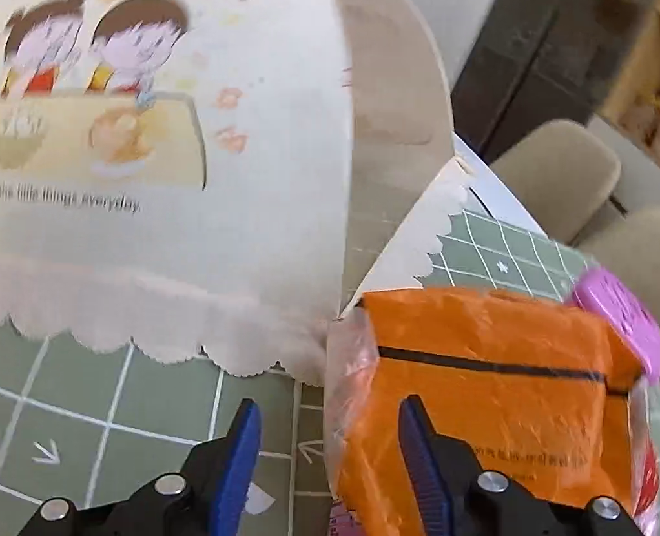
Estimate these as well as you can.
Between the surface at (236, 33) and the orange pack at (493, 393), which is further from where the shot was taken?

The surface at (236, 33) is more distant.

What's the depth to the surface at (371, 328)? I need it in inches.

The surface at (371, 328) sits about 5.8 in away.

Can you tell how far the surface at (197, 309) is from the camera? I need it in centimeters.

Close to 20.4 cm.

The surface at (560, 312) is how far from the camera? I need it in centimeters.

Roughly 14.2 cm from the viewpoint.

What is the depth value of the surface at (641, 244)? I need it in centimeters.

Depth: 68.9 cm.

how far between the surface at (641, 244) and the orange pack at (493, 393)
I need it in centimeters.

It's about 86.2 cm.

